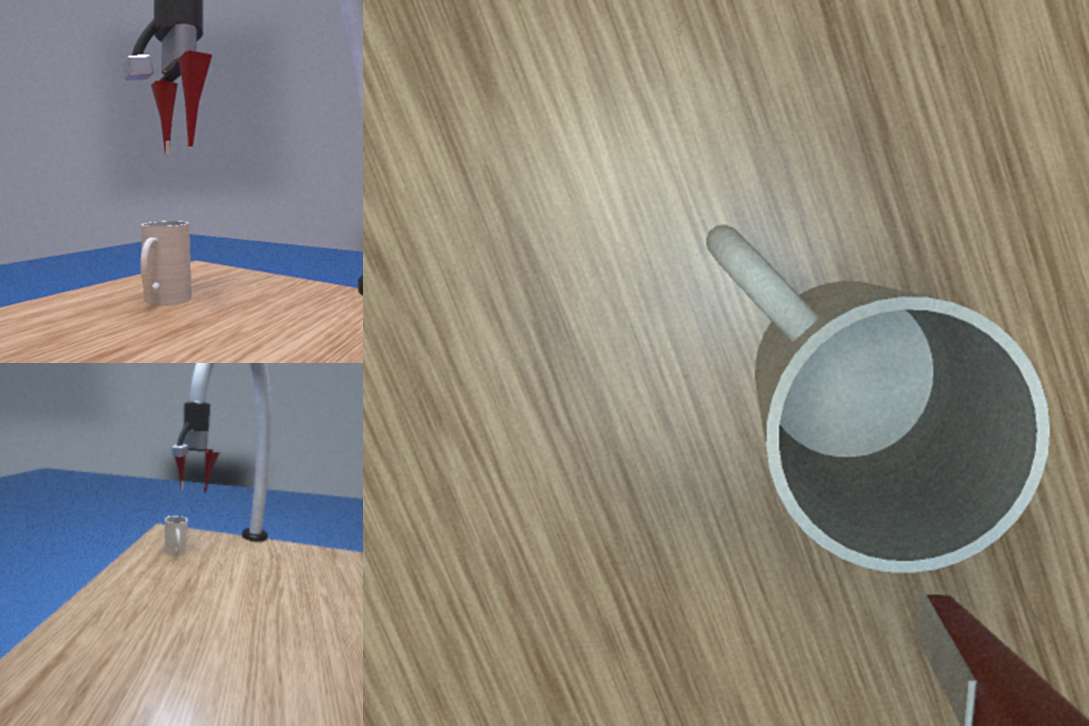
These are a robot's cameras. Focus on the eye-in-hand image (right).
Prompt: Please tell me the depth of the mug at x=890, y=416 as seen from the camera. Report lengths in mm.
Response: 299 mm, roughly.

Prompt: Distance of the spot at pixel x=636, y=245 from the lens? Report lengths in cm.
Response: The camera is 29.5 cm from the spot at pixel x=636, y=245.

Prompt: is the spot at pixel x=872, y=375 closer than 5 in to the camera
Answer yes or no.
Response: No.

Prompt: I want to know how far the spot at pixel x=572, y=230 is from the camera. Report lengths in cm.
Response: I'd estimate 29.5 cm.

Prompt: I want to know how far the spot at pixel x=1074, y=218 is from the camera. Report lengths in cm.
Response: Roughly 29.3 cm.

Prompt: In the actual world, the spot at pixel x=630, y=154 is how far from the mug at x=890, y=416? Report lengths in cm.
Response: The distance is about 13.5 cm.

